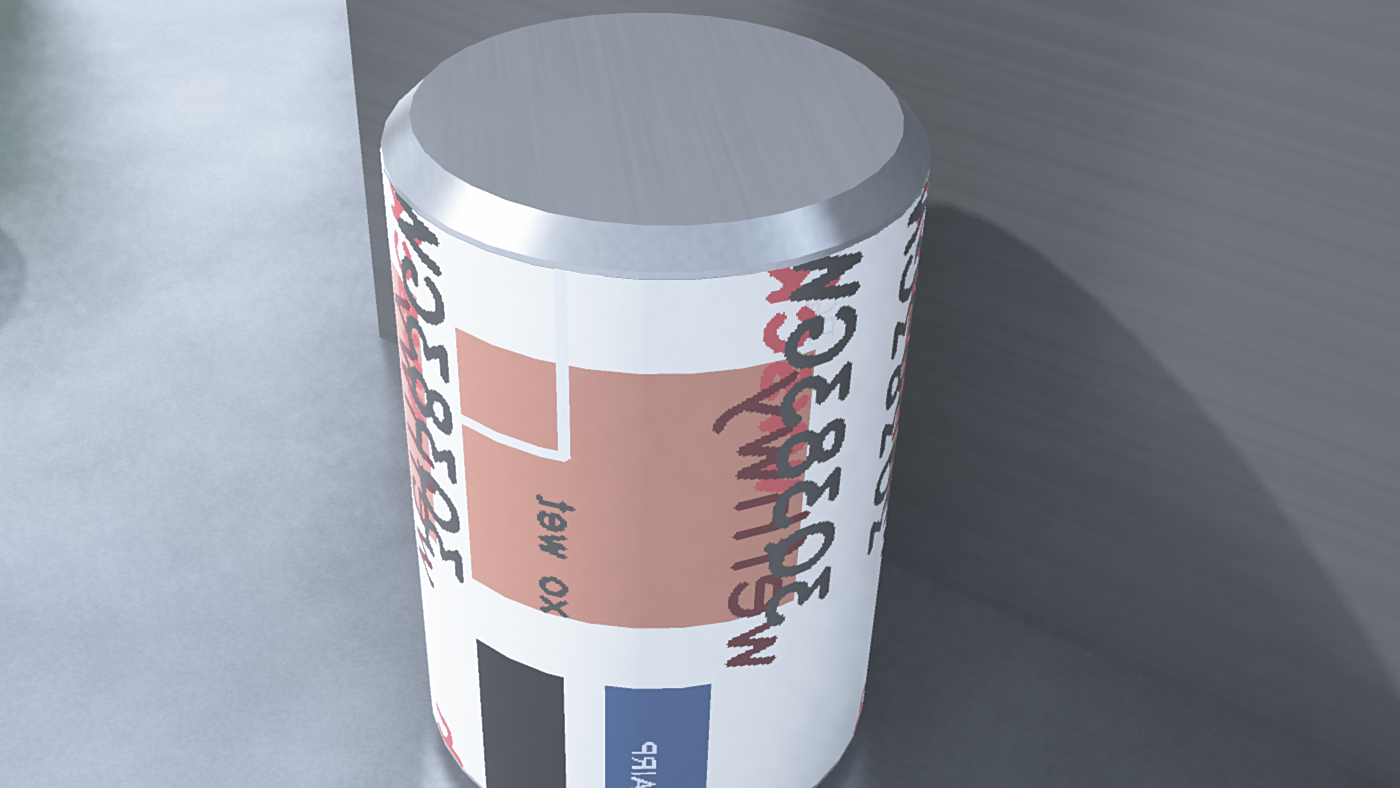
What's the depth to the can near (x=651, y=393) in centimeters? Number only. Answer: 19.6
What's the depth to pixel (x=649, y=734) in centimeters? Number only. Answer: 23.1
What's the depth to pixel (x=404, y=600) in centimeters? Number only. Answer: 29.4
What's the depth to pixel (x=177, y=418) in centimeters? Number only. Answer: 33.8
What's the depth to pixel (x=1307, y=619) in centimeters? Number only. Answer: 25.8
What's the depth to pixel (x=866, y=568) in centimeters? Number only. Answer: 23.8
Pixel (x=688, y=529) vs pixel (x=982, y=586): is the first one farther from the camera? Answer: No.
